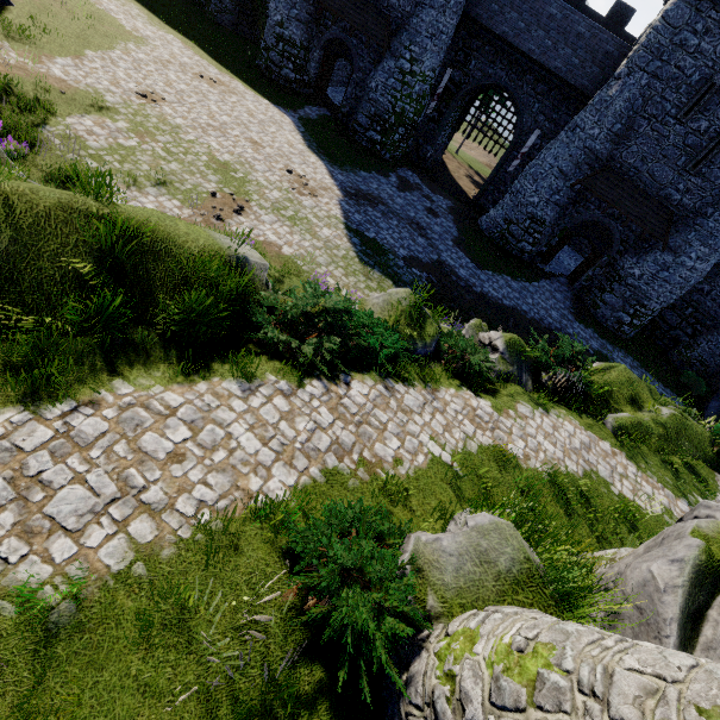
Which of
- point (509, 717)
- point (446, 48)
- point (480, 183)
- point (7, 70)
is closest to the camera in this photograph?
point (509, 717)

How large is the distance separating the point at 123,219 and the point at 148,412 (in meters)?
3.15

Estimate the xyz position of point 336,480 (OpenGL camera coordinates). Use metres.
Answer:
(-0.40, -2.04, -6.49)

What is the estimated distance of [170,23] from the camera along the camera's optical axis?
24.2m

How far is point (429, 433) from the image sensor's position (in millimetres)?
8302

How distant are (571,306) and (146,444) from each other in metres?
24.6

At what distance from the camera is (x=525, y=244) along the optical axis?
24.2 metres

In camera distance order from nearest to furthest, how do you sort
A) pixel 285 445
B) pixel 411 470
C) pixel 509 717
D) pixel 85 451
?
1. pixel 509 717
2. pixel 85 451
3. pixel 285 445
4. pixel 411 470

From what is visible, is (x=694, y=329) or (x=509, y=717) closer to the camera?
(x=509, y=717)

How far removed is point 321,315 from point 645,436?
37.3 ft

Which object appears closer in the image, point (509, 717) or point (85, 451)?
point (509, 717)

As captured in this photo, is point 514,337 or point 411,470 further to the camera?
point 514,337

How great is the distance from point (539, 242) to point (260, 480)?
24529mm

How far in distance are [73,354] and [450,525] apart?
21.1ft

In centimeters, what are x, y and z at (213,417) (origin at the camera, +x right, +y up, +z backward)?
(-227, -89, -596)

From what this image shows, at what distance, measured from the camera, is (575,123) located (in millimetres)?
20611

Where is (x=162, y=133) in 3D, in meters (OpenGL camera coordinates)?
(-8.10, 9.28, -15.74)

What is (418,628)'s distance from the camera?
4.99m

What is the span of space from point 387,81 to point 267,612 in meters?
27.7

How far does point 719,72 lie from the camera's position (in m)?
17.3

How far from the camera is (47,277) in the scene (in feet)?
18.9

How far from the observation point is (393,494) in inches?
261

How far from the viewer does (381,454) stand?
24.2 feet
